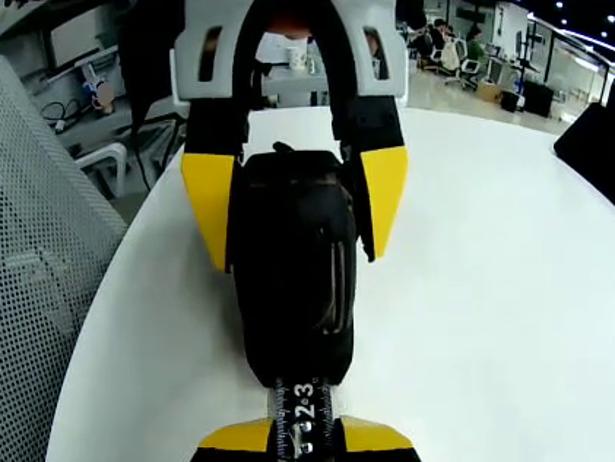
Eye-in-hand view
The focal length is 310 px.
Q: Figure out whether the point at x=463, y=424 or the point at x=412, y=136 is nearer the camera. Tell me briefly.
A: The point at x=463, y=424 is nearer.
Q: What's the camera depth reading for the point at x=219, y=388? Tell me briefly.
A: About 12.7 cm from the camera.
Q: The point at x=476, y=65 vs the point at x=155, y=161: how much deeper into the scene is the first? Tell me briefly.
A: by 251.9 cm
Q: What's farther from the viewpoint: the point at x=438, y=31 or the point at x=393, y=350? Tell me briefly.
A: The point at x=438, y=31 sits farther back.
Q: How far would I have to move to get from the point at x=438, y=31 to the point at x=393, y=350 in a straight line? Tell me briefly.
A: ~507.9 cm
